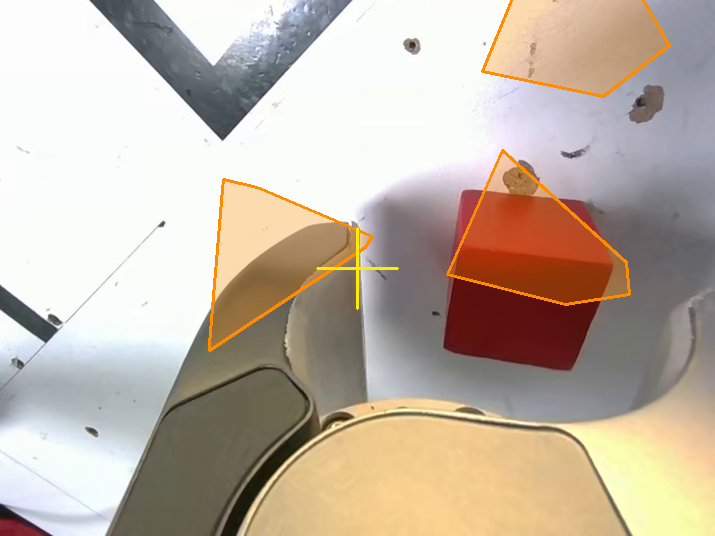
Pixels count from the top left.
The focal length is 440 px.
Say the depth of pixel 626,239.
The depth is 14.7 cm.
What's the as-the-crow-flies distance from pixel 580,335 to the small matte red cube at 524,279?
~2.4 cm
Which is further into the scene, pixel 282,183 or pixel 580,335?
Pixel 282,183, it's more distant.
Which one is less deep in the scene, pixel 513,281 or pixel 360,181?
That's pixel 513,281.
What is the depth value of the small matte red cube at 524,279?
That's 11.6 cm.
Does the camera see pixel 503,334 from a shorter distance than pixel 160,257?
Yep.
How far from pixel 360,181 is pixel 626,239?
About 9.4 cm.
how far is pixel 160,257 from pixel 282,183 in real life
7.6 cm or so.
